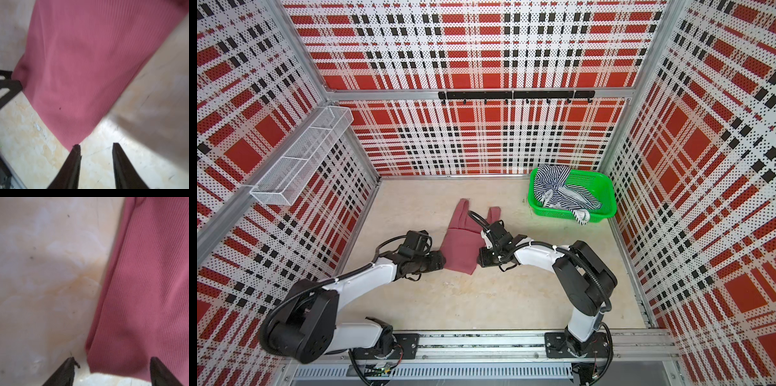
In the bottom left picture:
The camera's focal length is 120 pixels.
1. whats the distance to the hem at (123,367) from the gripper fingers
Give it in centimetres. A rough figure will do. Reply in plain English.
The hem at (123,367) lies roughly 2 centimetres from the fingertips.
